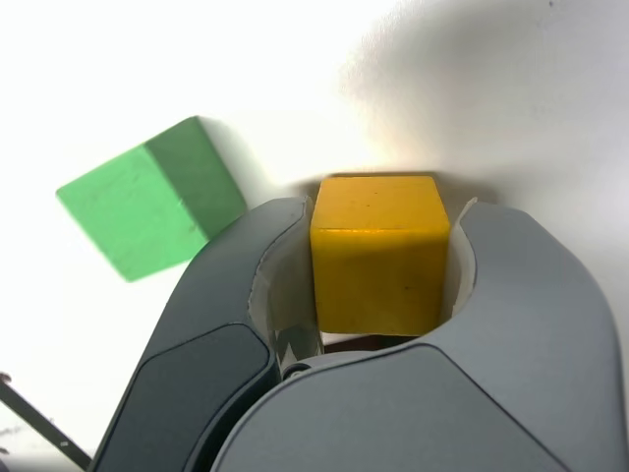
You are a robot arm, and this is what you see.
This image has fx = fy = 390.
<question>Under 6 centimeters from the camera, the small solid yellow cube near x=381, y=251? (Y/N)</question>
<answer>N</answer>
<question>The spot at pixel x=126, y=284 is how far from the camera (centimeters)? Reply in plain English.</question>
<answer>In camera coordinates, the spot at pixel x=126, y=284 has a depth of 19.5 centimeters.</answer>
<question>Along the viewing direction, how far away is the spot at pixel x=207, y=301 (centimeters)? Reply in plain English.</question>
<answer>The spot at pixel x=207, y=301 lies at roughly 8.2 centimeters from the camera.</answer>
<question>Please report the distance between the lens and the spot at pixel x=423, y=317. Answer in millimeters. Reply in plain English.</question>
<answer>The camera is separated from the spot at pixel x=423, y=317 by 118 millimeters.</answer>
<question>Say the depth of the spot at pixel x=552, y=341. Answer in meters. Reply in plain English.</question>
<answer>Seen from the camera, the spot at pixel x=552, y=341 lies at a depth of 0.061 meters.</answer>
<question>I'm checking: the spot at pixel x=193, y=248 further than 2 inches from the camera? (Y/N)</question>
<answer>Y</answer>
